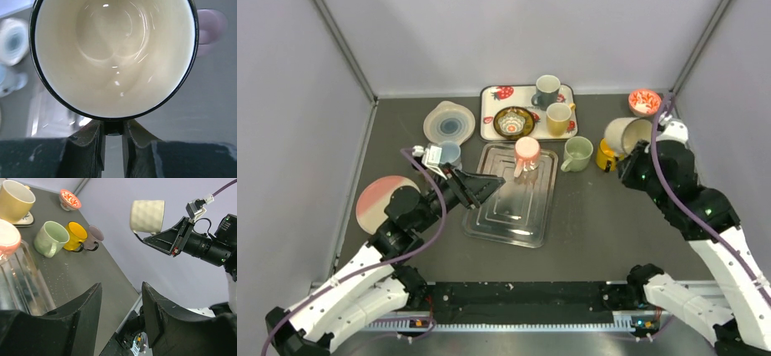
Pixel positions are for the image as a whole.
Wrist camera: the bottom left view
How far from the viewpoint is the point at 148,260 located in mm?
808

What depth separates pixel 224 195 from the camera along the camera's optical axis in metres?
0.598

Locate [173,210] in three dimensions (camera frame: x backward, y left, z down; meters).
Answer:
(-0.694, -0.258, -0.276)

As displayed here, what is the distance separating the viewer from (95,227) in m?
0.676

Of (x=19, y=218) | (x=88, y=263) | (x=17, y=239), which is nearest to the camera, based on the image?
(x=17, y=239)

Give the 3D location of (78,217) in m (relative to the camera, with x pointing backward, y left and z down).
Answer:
(-0.784, 0.227, -0.268)

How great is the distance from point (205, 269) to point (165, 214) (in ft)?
1.099

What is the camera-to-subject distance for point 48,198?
674mm

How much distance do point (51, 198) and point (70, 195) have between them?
95 mm

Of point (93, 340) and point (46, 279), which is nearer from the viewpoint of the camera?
point (93, 340)

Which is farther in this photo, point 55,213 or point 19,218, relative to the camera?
point 55,213

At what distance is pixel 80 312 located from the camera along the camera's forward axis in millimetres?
76

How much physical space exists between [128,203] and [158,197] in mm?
156

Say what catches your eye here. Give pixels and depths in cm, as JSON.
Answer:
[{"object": "mug", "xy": [147, 215], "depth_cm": 36.3}]

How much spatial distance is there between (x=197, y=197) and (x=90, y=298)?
0.733 metres

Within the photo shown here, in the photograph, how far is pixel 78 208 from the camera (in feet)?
2.379

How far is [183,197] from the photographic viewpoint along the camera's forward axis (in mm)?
663

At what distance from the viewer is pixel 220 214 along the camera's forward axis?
618 mm
